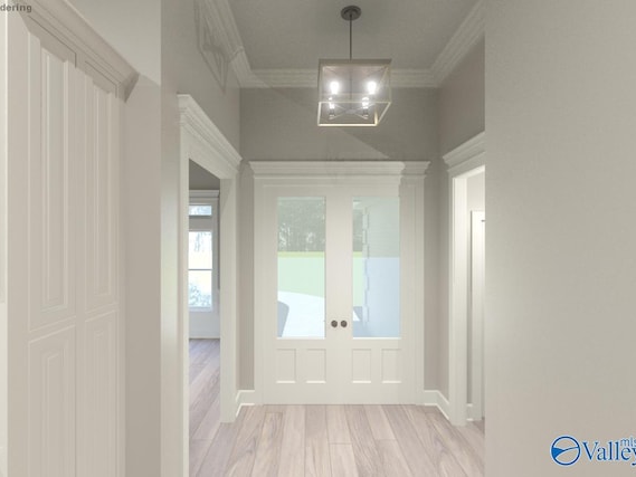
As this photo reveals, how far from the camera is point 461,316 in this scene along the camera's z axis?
12.0 feet

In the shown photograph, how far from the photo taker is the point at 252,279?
13.0 ft

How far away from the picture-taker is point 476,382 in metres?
3.71

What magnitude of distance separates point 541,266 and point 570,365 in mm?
299

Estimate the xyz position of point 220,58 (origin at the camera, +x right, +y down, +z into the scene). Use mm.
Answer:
(-758, -1401, 3035)

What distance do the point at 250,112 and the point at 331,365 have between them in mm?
2714

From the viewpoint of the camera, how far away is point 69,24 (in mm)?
1320

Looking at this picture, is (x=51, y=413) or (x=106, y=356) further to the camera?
(x=106, y=356)

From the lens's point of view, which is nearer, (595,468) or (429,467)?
(595,468)

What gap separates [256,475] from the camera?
2779 millimetres

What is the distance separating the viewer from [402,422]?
362cm

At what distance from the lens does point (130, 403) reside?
5.84 feet

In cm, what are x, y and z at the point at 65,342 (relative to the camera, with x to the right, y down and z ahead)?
(-89, 37, 136)

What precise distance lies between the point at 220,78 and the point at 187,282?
5.67 feet

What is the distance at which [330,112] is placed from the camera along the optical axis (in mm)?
2946

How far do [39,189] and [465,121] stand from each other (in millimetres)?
3125

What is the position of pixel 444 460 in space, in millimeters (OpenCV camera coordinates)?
(963, 1698, 3019)

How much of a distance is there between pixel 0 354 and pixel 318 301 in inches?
123

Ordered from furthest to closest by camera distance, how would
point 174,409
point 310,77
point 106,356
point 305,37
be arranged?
point 310,77 → point 305,37 → point 174,409 → point 106,356

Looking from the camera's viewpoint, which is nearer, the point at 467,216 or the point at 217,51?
the point at 217,51

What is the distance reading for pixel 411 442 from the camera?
326 centimetres

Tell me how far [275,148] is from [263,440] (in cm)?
270

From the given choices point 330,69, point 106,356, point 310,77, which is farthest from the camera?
point 310,77
